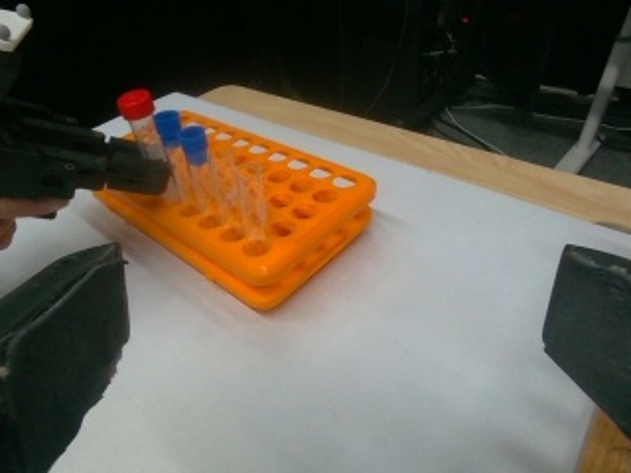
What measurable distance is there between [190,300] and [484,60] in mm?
2004

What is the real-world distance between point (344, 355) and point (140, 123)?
189 millimetres

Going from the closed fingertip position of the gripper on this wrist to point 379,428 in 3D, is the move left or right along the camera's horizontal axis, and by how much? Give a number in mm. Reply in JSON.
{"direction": "right", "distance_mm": 30}

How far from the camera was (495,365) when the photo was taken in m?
0.247

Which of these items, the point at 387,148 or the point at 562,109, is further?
the point at 562,109

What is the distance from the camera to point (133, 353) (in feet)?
0.869

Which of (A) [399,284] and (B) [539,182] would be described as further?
(B) [539,182]

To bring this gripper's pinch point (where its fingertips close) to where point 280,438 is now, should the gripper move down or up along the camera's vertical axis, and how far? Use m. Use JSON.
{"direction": "down", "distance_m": 0.098}

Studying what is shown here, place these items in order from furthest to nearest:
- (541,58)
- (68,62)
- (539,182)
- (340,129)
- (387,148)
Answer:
(541,58) > (68,62) > (340,129) > (387,148) > (539,182)

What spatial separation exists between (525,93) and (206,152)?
5.208 feet

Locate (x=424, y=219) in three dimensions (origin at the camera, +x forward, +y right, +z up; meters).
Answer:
(0.351, 0.088, 0.014)

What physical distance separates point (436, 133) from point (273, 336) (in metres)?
1.655

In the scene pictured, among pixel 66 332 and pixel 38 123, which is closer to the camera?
pixel 66 332

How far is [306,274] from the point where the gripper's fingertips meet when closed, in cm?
17.6

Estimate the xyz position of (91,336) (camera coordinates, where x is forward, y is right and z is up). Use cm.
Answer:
(7.2, -3.9, -1.7)

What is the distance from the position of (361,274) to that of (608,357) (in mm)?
231

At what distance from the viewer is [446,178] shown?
1.294 ft

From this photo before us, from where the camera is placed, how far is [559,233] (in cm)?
32.9

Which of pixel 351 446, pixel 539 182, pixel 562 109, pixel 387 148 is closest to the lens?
pixel 351 446

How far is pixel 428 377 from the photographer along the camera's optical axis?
0.801 feet

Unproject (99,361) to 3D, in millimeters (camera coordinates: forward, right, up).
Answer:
(75, -39, -23)

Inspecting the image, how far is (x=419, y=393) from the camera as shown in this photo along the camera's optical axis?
0.777 feet

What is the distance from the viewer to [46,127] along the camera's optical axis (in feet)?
0.840

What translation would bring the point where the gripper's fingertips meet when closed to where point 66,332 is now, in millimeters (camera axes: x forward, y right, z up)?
(-48, -41, -9)

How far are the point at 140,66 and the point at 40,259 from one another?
1.036 m

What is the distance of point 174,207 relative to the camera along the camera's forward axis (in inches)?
11.89

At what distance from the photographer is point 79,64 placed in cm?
103.0
